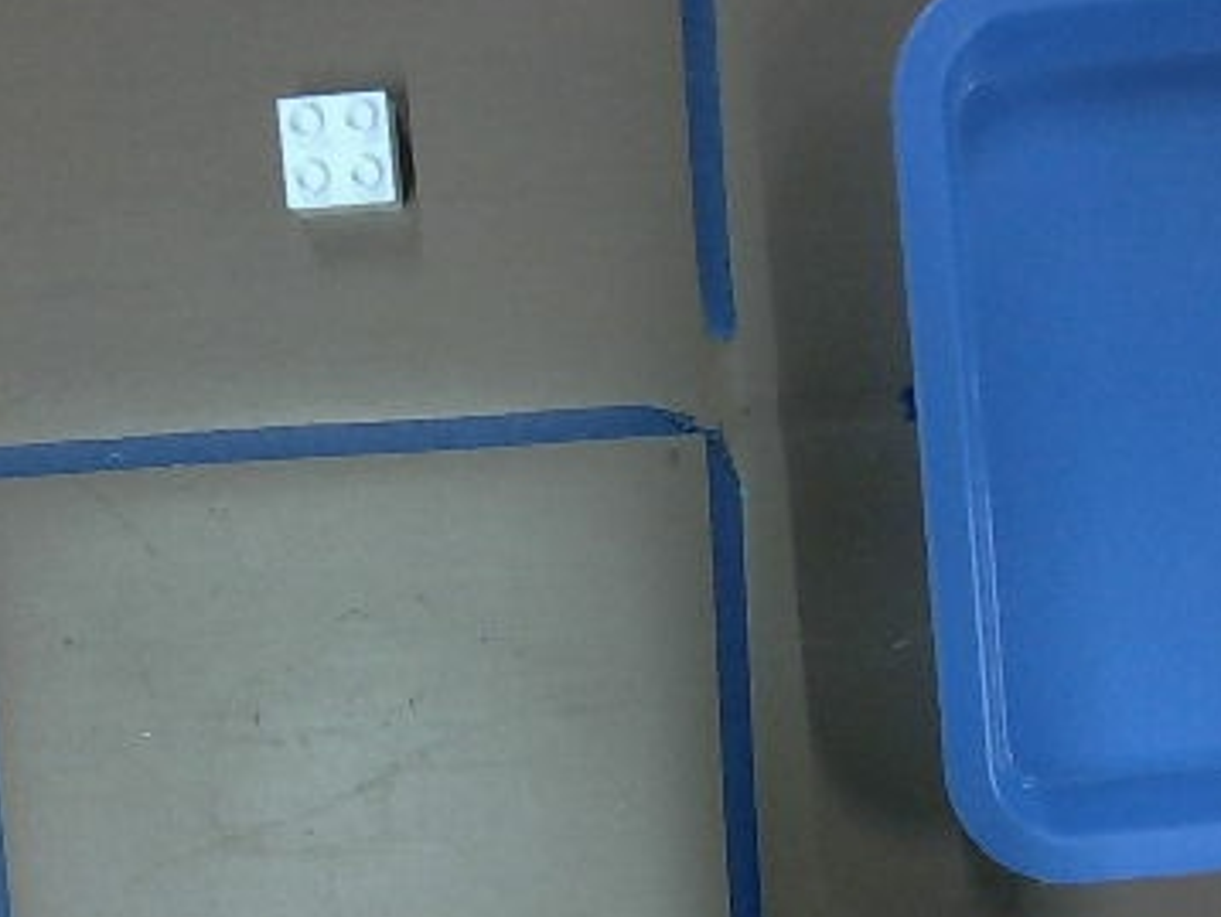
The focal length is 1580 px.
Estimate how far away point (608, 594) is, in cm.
49.6
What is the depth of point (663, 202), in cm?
48.2
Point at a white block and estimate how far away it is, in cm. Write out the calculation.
Position in the image: (339, 138)
Endpoints: (334, 92), (346, 211)
Apparent span = sqrt((346 - 334)^2 + (211 - 92)^2) = 120 px
True span ≈ 3.5 cm
Distance = focal length * true span / apparent span = 1580 * 3.5 / 120 = 46.1 cm
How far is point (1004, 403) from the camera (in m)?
0.48
